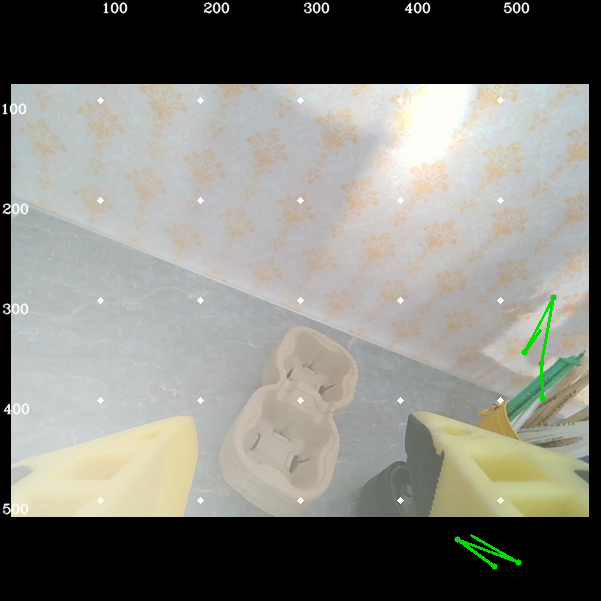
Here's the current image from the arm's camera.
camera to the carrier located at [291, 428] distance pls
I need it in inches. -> 15.4 inches.
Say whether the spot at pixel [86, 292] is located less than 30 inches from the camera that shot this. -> Yes.
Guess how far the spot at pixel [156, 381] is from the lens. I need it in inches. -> 16.7 inches.
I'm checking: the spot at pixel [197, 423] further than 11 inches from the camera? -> Yes.
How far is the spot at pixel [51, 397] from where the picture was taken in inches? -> 14.3 inches.
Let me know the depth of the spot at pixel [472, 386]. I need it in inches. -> 27.2 inches.
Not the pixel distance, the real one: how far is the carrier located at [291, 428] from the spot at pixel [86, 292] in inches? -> 12.6 inches.
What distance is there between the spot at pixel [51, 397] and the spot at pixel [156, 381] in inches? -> 4.2 inches.
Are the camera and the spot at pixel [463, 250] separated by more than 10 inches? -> Yes.
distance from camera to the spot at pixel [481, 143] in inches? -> 17.7 inches.
